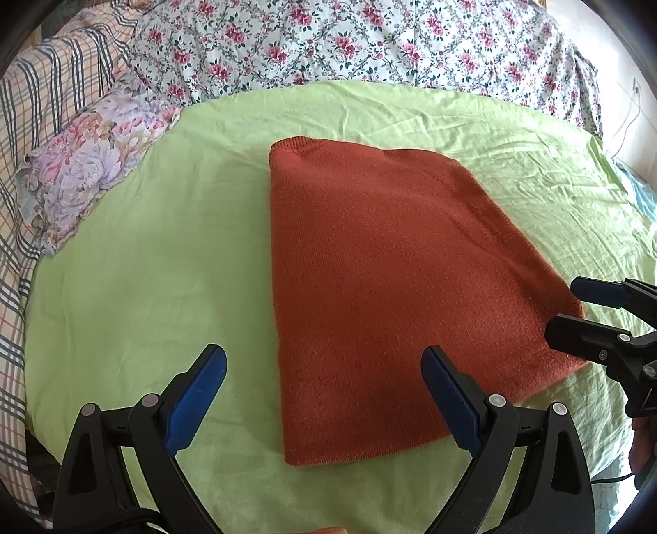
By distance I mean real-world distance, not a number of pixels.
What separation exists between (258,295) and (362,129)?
335 mm

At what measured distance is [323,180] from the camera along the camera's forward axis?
24.7 cm

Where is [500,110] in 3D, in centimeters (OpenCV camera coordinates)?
(42.8, -40.1, 40.0)

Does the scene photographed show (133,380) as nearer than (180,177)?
Yes

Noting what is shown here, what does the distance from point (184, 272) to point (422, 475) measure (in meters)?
0.28

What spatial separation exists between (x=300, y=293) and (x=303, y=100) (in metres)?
0.45

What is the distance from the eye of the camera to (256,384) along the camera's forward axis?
0.17 meters

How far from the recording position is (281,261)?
195 mm

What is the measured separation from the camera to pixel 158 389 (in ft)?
0.54

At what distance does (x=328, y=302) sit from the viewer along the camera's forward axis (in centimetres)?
16.9

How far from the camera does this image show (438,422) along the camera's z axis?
128 mm

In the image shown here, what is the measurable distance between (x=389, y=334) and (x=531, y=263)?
14.9cm

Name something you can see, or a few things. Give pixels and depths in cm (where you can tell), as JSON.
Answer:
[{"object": "rust-orange knit garment", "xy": [382, 279], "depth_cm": 17.4}, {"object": "floral quilt", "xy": [370, 45]}, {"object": "light green sheet", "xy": [144, 267], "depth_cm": 24.7}, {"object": "pastel floral pillow", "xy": [90, 164]}, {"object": "plaid blanket", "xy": [58, 82]}]

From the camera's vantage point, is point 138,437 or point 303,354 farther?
point 303,354

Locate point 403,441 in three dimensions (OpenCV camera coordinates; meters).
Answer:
(0.049, 0.102, 0.126)

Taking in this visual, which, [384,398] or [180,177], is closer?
[384,398]

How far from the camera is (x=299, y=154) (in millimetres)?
299

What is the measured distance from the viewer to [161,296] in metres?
0.22
